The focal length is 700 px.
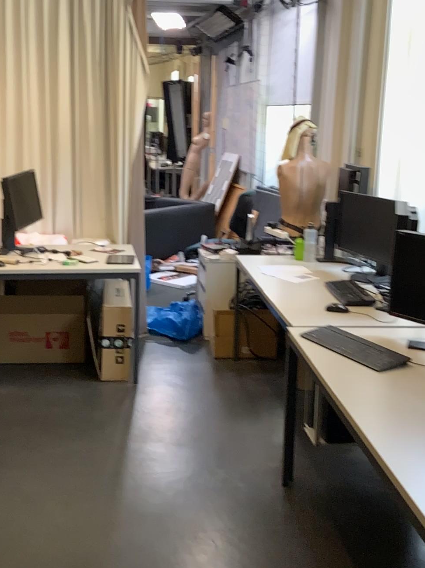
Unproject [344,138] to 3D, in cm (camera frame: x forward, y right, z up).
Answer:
(468, 89, 98)

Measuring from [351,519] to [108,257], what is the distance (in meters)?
2.50

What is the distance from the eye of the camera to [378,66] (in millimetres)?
4496

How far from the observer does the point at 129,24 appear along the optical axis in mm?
4727

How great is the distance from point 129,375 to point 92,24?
245cm

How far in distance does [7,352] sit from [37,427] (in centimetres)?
97

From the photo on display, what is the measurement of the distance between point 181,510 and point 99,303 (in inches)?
72.9

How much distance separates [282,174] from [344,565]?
9.30 ft

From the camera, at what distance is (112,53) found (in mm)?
4784

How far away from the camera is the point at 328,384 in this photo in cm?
249

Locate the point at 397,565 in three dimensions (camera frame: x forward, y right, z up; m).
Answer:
(2.65, 0.67, -1.02)

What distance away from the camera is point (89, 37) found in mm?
4816

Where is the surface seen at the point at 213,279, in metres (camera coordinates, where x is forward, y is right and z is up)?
(4.84, 0.01, 0.03)

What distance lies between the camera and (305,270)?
433cm

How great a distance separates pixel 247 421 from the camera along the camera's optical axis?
3.93 metres

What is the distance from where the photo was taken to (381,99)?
458 cm

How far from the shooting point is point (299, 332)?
300 cm

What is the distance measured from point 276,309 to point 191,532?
3.80 feet
